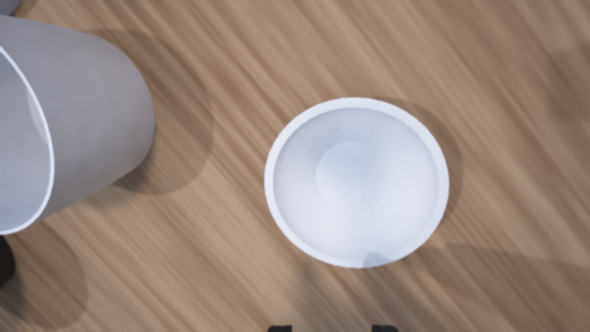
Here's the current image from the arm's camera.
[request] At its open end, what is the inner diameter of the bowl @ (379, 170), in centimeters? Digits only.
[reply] 7.3
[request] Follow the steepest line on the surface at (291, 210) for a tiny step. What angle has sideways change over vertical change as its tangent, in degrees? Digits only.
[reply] 42
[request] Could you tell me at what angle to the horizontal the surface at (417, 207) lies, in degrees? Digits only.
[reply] 44
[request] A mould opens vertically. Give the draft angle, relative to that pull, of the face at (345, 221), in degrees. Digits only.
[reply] 56
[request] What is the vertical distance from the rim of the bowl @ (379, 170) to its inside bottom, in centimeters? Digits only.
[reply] 1.7
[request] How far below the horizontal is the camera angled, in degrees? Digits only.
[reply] 69
